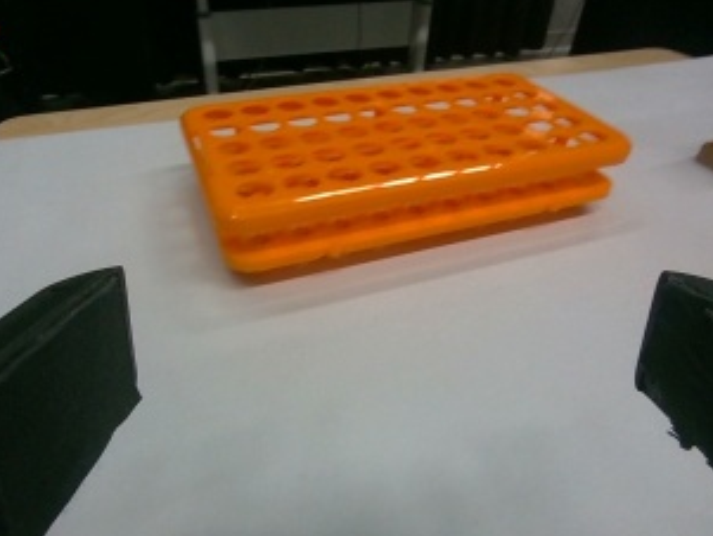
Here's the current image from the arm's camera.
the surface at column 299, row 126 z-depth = 296 millimetres
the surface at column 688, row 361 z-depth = 80 millimetres
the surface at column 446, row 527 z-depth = 172 millimetres
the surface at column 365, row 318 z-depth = 247 millimetres
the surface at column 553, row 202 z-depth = 303 millimetres
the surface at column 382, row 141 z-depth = 287 millimetres
